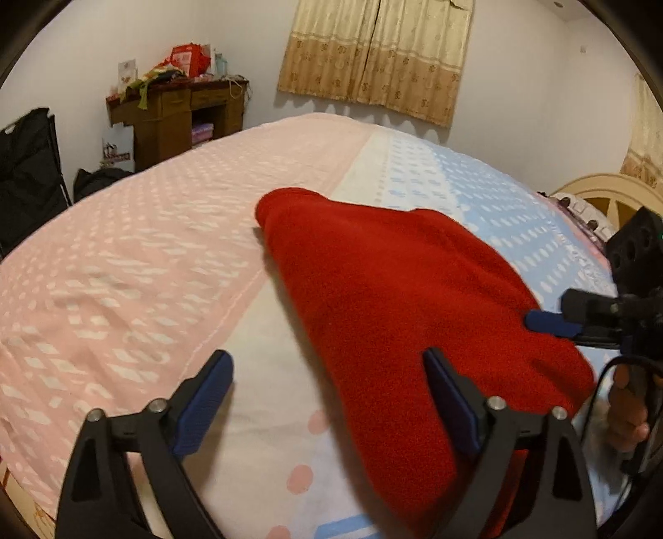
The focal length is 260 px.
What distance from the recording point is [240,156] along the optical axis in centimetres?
41.7

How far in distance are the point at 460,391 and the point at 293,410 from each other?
8.1 cm

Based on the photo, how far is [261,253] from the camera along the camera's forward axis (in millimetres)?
208

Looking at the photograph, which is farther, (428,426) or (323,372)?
(323,372)

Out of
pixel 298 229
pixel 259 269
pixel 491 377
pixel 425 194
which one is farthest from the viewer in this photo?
pixel 425 194

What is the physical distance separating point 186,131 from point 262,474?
1874mm

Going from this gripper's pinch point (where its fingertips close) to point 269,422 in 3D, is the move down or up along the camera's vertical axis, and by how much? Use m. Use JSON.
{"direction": "down", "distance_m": 0.034}

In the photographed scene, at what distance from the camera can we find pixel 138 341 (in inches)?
4.89

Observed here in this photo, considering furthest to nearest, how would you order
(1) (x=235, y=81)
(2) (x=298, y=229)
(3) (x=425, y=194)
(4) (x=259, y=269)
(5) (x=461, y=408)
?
(1) (x=235, y=81) > (3) (x=425, y=194) > (4) (x=259, y=269) > (2) (x=298, y=229) > (5) (x=461, y=408)

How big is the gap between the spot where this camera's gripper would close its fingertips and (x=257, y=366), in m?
0.04

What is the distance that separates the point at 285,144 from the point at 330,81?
170.7 centimetres

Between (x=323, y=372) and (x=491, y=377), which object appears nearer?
(x=491, y=377)

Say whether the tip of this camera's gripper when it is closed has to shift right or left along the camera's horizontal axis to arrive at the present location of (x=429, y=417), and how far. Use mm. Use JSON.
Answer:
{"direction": "right", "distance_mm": 39}

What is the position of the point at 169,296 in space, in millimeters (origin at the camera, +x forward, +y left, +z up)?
(157, 110, -10)

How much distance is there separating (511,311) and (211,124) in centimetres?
222.5

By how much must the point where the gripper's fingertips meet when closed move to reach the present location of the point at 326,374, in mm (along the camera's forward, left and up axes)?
(7, -2, -16)

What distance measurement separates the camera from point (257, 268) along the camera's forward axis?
19.5cm

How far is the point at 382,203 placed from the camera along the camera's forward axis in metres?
0.36

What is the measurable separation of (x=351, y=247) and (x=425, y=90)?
2156 millimetres

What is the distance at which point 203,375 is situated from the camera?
86 mm

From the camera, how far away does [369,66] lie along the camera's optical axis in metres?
1.44

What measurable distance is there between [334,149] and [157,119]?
128.1 cm

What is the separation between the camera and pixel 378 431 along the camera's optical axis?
84 millimetres

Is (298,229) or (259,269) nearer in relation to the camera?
(298,229)

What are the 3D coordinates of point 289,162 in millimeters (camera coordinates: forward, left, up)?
(424, 64, 219)

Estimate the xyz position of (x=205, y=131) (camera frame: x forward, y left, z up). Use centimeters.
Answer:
(156.0, 92.1, 117.4)

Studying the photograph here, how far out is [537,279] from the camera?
287 mm
